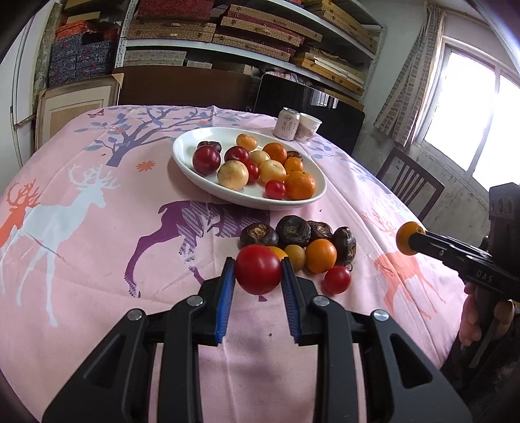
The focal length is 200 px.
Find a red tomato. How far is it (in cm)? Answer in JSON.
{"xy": [257, 266], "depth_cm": 10.8}
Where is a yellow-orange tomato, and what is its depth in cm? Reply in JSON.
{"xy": [320, 253], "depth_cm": 19.4}
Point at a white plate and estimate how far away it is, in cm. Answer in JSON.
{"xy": [252, 197], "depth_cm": 21.7}
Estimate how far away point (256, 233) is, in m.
0.202
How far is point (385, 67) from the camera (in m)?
1.148
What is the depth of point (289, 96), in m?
1.138
